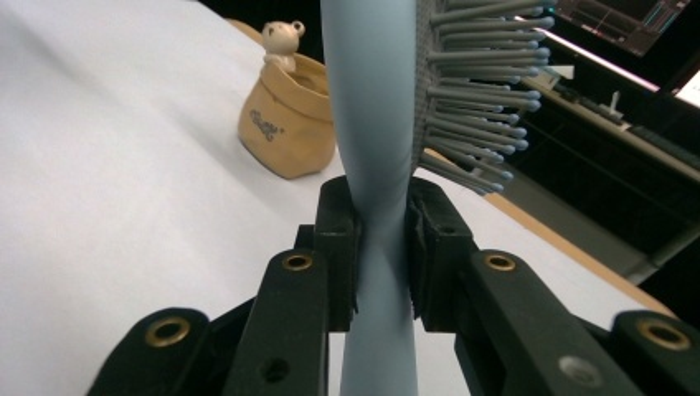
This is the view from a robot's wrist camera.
Prompt: how far the handle @ (375, 248) from the pot @ (289, 124)
Tell me briefly.
Response: The distance is about 7.7 inches.

Prompt: Depth check: which is nearer the camera, the pot @ (289, 124) or the spot at (393, 127)? Tell me briefly.
Response: That's the spot at (393, 127).

Prompt: How far is the handle @ (375, 248) from where the picture was taken? Tell me briefly.
Response: About 3.4 inches.

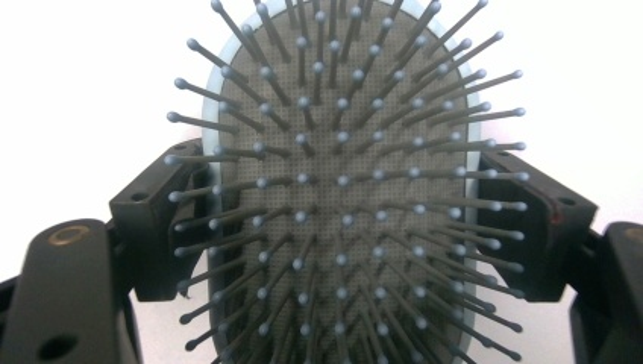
Prompt: how far the spot at (65, 203) from the hairbrush @ (341, 197)
Tell me briefly.
Response: The distance is about 5.5 inches.

Prompt: Depth check: which is nearer the camera, the spot at (460, 156) or the spot at (106, 313)? Tell me briefly.
Response: That's the spot at (106, 313).

Prompt: How far is the hairbrush @ (341, 197) from where the picture was taken? Tell me briefly.
Response: About 3.6 inches.

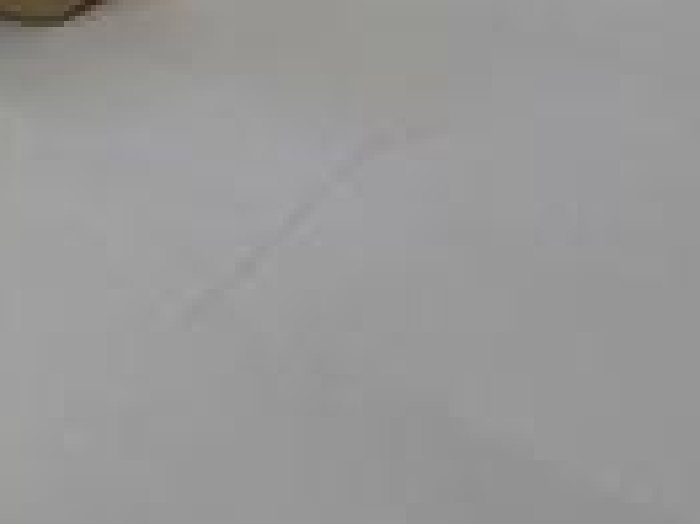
Prompt: how far the spot at (312, 339) from the spot at (56, 451)
Tell me briefly.
Response: The distance is about 2.0 inches.

Prompt: How far is the spot at (344, 237) from where the picture was taken? Tell me briefly.
Response: About 9.4 inches.

